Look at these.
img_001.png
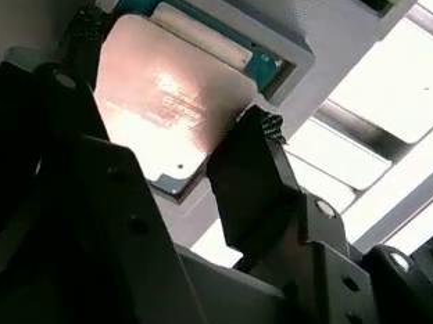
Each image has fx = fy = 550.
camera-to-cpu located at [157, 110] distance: 15 cm
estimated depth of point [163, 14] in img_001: 13 cm
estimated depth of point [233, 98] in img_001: 15 cm
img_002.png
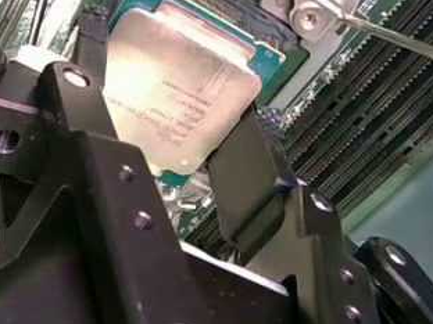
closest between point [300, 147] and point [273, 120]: Point [273, 120]
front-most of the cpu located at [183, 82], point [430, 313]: Point [430, 313]
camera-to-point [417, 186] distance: 19 cm
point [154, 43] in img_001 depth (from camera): 14 cm
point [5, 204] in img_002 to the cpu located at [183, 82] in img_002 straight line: 6 cm
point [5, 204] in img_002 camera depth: 10 cm
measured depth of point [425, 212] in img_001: 21 cm
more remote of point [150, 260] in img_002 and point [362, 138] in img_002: Point [362, 138] in img_002
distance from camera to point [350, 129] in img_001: 19 cm
